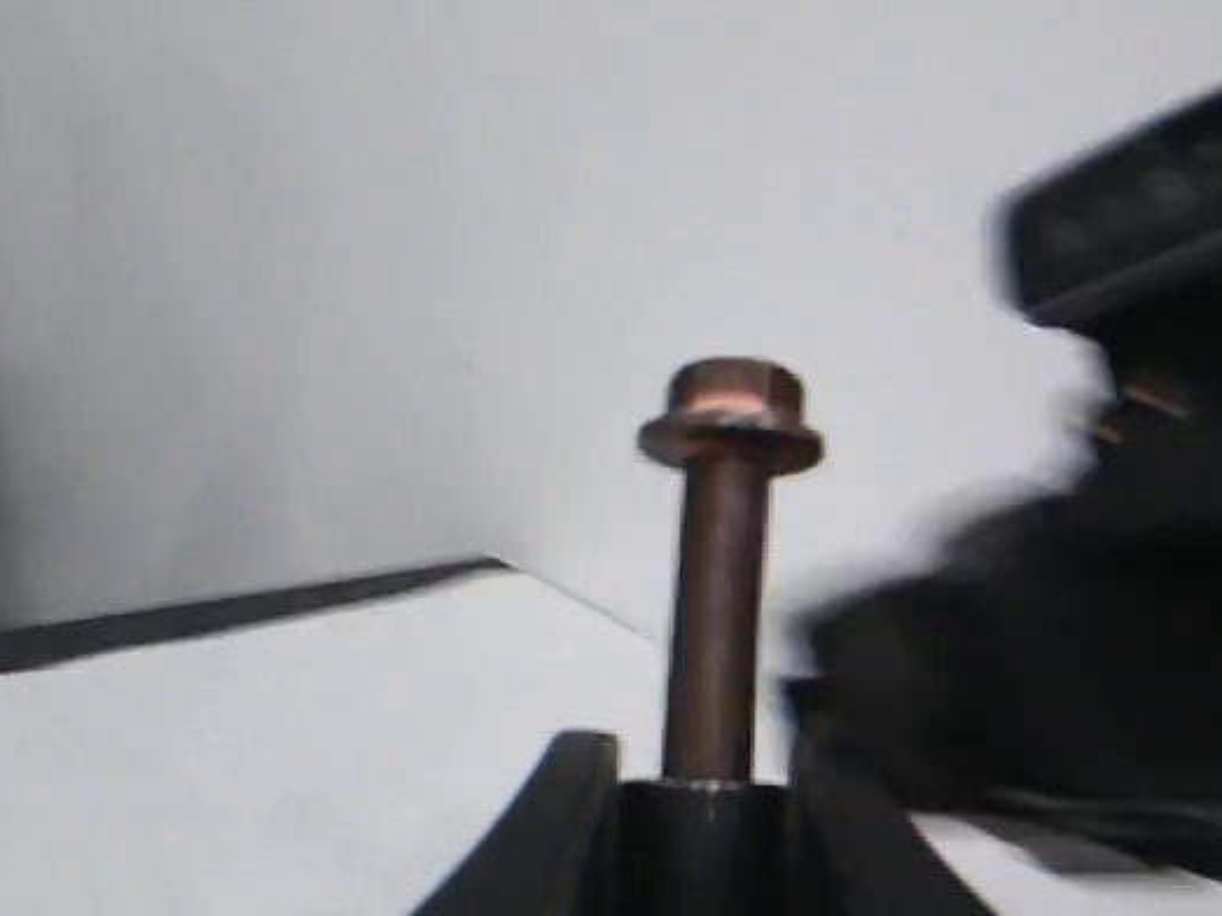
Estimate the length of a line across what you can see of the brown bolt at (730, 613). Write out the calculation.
True size ≈ 4.4 cm
Edge pixels: (730, 358), (730, 779)
Size in the image = 779 − 358 = 421 px
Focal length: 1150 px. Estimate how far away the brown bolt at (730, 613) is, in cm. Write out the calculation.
Distance from the camera = focal length × true size ÷ size in the image = 1150 × 4.4 ÷ 421 = 12.0 cm
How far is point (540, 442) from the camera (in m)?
0.884
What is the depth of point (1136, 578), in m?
0.134
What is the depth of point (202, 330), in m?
1.067
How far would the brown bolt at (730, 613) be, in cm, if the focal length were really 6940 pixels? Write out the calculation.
Distance from the camera = focal length × true size ÷ size in the image = 6940 × 4.4 ÷ 421 = 72.5 cm
